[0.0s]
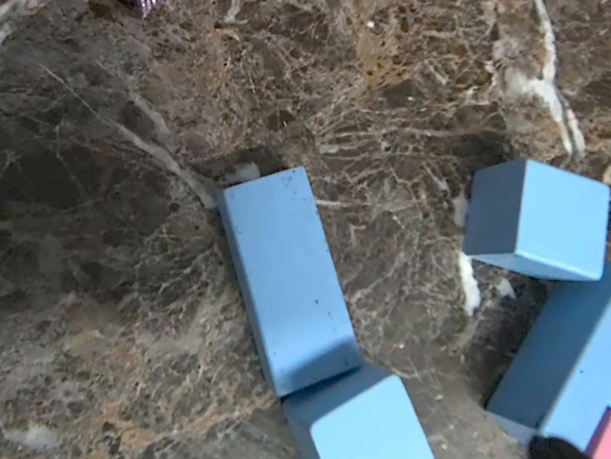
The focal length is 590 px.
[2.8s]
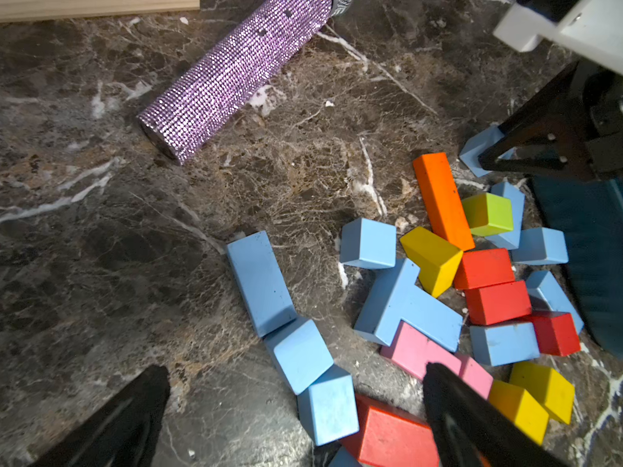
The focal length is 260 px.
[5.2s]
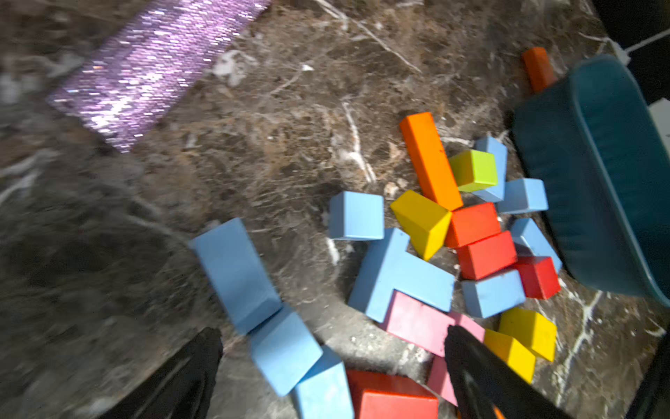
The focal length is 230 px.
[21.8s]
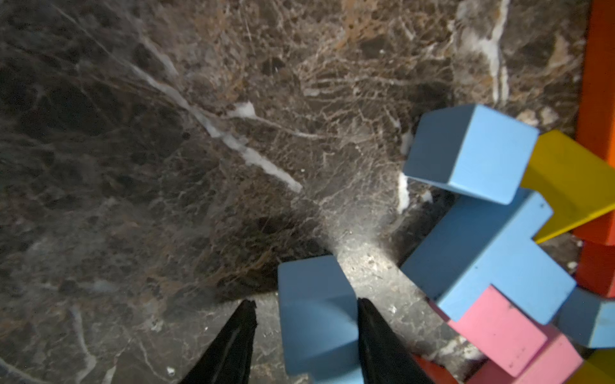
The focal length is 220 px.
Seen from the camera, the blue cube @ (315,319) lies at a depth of 77mm.
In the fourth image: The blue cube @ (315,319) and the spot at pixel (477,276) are 71mm apart.
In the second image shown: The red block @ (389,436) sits 169mm from the camera.
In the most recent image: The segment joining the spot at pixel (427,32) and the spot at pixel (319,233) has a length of 101mm.
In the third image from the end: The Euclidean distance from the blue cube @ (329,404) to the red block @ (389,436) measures 45mm.
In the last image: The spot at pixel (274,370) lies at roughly 115mm from the camera.
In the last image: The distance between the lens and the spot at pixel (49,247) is 92mm.
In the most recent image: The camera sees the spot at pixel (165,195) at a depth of 95mm.
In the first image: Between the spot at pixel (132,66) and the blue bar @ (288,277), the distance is 83mm.
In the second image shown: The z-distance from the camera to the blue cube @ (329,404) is 158mm.
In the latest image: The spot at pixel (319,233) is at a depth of 107mm.
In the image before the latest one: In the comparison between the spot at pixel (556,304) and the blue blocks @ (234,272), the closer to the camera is the blue blocks @ (234,272).
